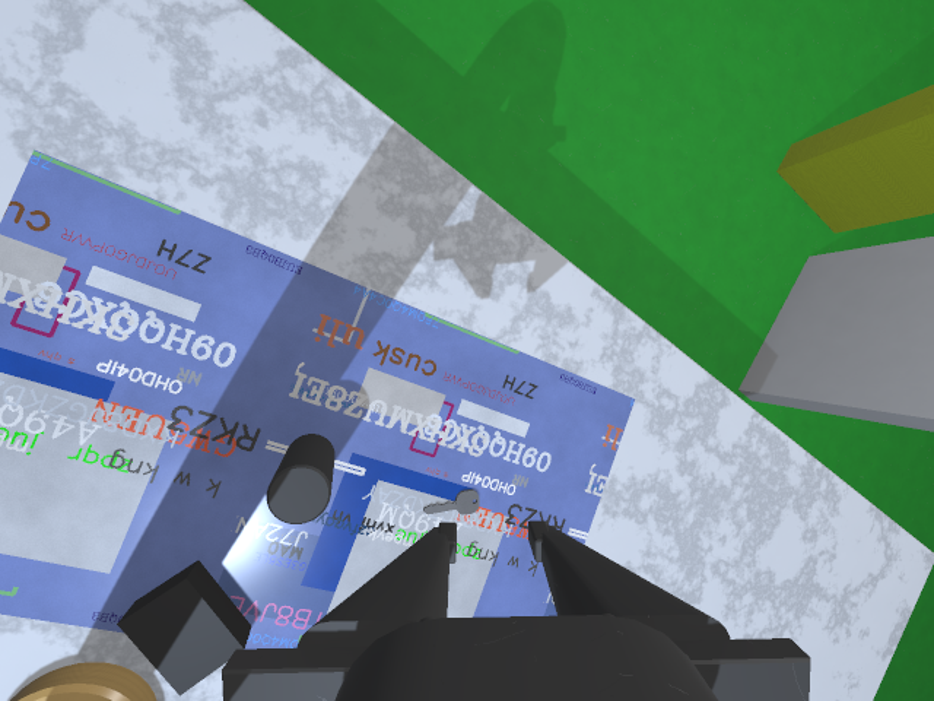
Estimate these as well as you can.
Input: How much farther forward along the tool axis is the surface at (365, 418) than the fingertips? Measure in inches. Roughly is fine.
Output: 7 in
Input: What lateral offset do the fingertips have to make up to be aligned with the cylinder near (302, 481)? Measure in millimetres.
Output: 100 mm left
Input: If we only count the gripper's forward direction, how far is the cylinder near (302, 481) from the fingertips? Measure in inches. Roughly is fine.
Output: 3 in
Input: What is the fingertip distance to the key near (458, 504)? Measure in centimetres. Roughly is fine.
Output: 19 cm
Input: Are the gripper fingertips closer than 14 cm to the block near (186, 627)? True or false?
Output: false
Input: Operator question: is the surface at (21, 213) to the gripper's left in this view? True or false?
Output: true
